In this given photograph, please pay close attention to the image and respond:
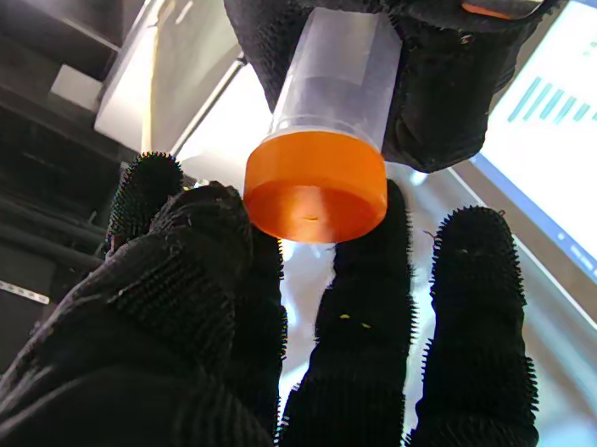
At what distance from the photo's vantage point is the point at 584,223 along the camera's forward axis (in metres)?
0.683

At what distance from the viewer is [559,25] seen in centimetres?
83.1

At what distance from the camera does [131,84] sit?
3.136 metres

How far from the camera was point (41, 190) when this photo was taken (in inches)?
123.06

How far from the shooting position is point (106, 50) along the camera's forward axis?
3.770 m

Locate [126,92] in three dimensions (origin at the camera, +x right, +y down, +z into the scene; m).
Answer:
(-1.221, -0.935, 3.159)

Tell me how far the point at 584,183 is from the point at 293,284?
1.728 feet

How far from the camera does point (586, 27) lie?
0.794 metres

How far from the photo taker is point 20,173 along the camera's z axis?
3.097m

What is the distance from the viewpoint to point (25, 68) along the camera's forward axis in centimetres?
344.5

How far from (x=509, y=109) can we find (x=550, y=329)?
0.368 metres

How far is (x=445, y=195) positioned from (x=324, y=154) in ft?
2.525

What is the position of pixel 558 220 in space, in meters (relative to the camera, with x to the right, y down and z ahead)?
(0.351, -0.003, 0.708)

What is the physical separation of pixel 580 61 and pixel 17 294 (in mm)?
2339

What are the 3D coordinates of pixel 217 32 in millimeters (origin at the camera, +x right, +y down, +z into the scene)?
(-269, -626, 1508)

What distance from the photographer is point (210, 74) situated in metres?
1.411
